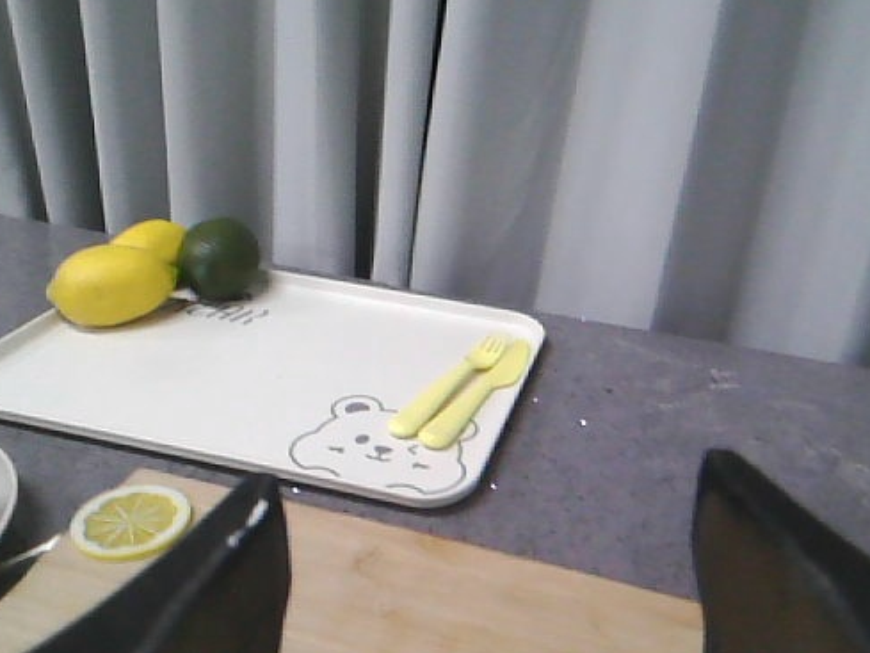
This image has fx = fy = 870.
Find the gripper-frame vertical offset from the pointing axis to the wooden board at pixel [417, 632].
22.7 centimetres down
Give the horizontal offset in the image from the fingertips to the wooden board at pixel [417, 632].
3.5 centimetres to the left
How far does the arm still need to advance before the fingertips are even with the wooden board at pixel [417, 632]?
Around 23.4 centimetres
